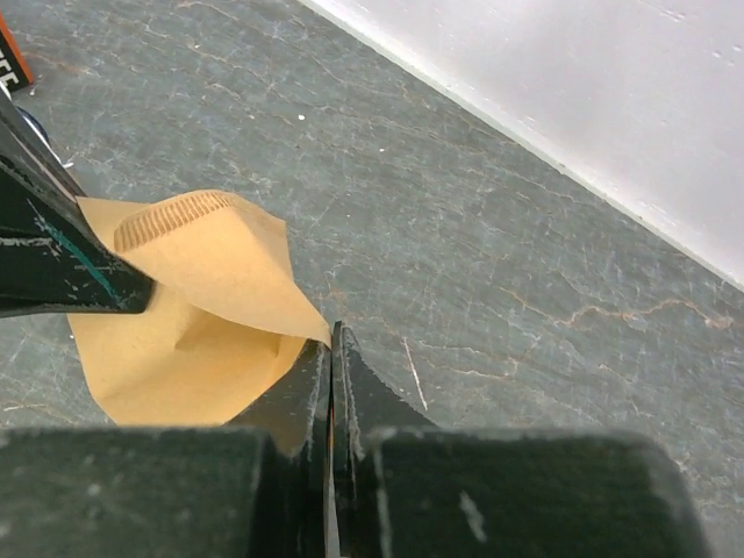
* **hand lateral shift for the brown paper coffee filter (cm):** left 4.9
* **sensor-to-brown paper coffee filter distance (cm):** 16.3
